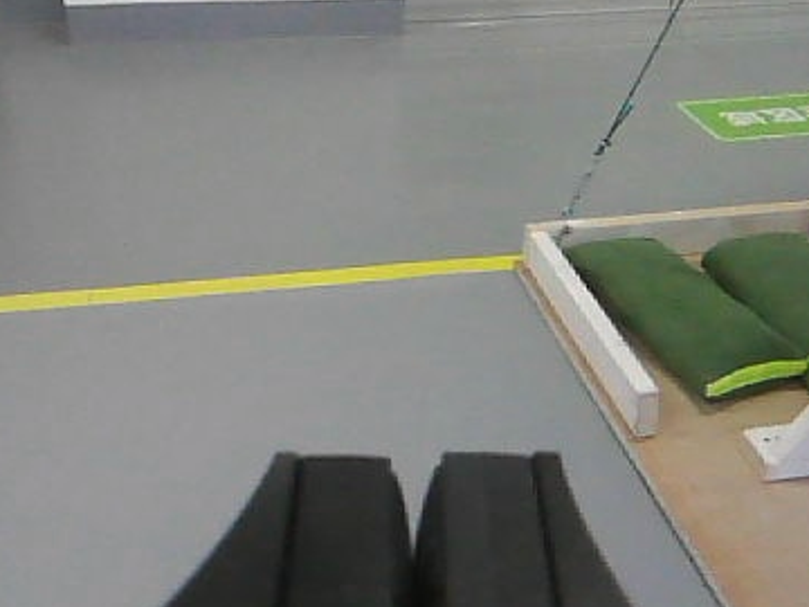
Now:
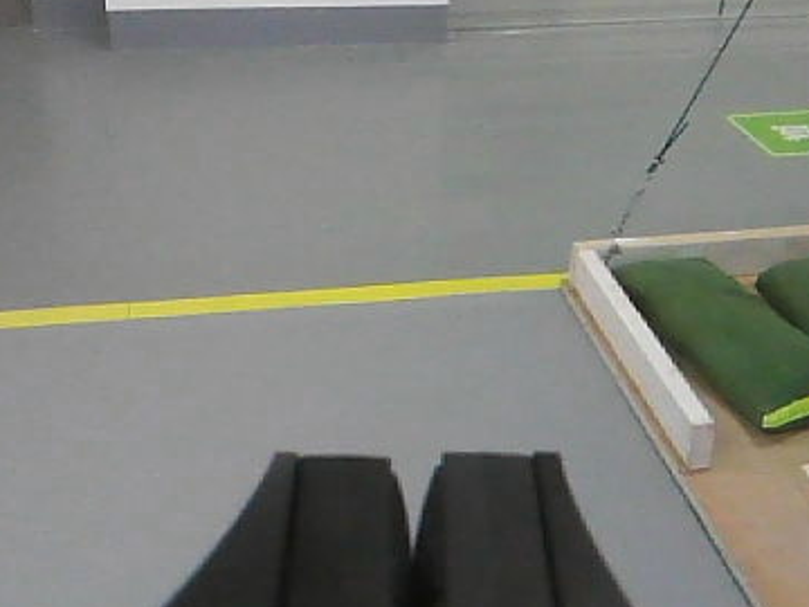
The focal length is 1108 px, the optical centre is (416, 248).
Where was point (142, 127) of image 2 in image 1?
[103, 119]
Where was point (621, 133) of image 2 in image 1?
[575, 121]
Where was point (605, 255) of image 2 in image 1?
[556, 236]
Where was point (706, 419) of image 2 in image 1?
[652, 388]
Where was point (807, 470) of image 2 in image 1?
[748, 435]
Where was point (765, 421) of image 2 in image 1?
[708, 390]
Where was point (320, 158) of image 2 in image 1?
[280, 148]
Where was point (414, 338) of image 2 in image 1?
[373, 319]
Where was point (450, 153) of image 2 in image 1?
[408, 142]
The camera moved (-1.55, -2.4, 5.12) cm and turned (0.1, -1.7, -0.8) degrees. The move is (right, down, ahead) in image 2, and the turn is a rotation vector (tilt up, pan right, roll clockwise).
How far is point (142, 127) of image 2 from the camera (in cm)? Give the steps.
Same point in image 1: (103, 119)
Lens distortion: small
Corrected for the turn = (103, 119) rotated by (-0.1, 1.7, 0.8) degrees = (140, 118)
Disparity in y = 118 − 127 = -9 px, too small to triangulate
Depth ≈ 259.2 cm
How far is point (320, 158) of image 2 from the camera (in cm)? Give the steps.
Same point in image 1: (280, 148)
Lens distortion: small
Corrected for the turn = (280, 148) rotated by (-0.1, 1.7, 0.8) degrees = (315, 149)
Disparity in y = 149 − 158 = -9 px, too small to triangulate
Depth ≈ 243.5 cm
